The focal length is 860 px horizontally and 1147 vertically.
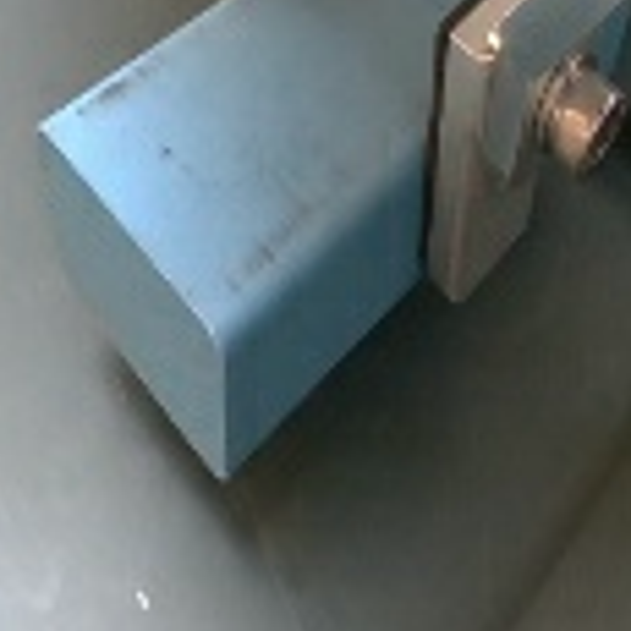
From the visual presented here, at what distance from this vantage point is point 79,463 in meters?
0.14

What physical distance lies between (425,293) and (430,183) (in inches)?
1.61

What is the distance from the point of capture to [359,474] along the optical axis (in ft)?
0.48

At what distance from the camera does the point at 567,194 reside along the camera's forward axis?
178mm

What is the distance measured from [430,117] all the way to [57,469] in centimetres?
7.5

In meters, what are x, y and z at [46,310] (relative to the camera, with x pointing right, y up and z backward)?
(-0.049, 0.001, -0.156)

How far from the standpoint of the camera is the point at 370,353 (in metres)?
0.16

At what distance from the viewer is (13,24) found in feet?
0.61

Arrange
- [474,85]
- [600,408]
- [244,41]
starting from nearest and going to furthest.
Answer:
1. [474,85]
2. [244,41]
3. [600,408]

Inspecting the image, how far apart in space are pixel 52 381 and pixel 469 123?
81 mm

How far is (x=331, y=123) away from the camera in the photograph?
0.12 meters

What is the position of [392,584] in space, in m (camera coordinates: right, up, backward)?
(0.012, -0.032, -0.138)

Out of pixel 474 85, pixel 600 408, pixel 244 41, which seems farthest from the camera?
pixel 600 408

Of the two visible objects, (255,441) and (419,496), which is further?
(419,496)

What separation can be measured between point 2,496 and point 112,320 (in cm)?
3.1

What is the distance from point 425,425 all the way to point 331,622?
0.105 ft

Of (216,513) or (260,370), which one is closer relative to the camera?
(260,370)

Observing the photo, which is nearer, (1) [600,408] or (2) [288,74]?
(2) [288,74]

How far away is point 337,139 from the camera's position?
0.395 feet

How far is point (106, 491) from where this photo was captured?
0.14 m

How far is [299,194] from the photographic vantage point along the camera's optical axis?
4.54 inches

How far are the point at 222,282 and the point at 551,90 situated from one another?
46mm

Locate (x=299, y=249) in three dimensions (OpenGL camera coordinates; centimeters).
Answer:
(-0.2, 0.6, -11.2)
